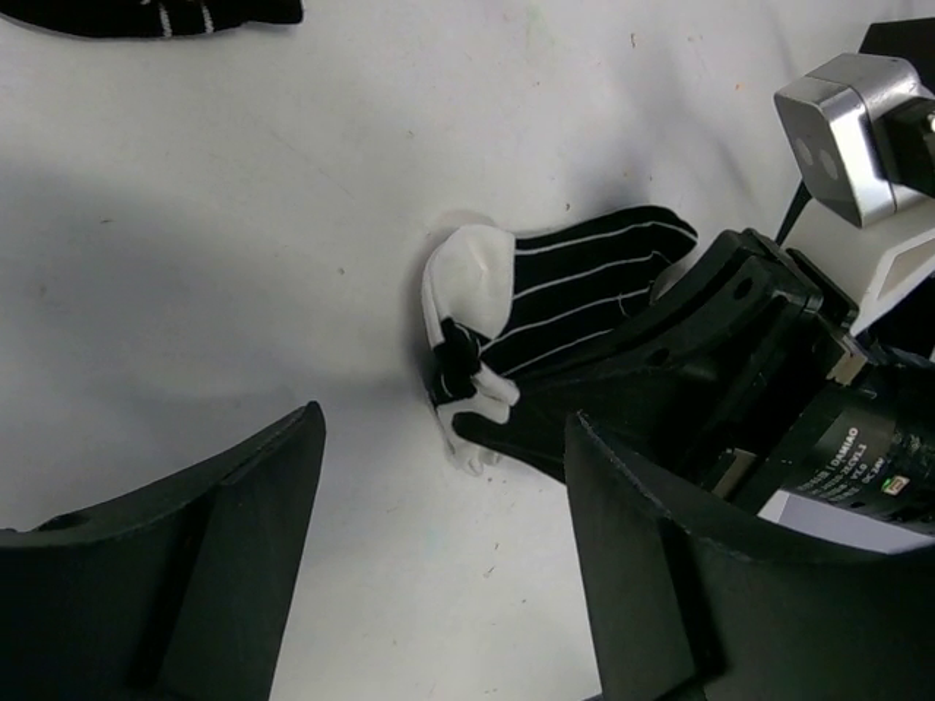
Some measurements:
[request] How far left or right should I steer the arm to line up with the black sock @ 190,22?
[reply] left by 5.7 centimeters
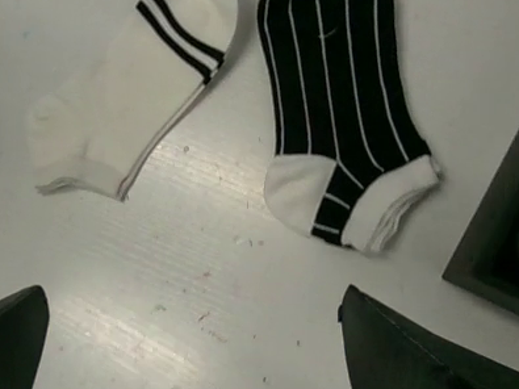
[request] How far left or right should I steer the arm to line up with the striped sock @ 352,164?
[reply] right by 9.0 centimeters
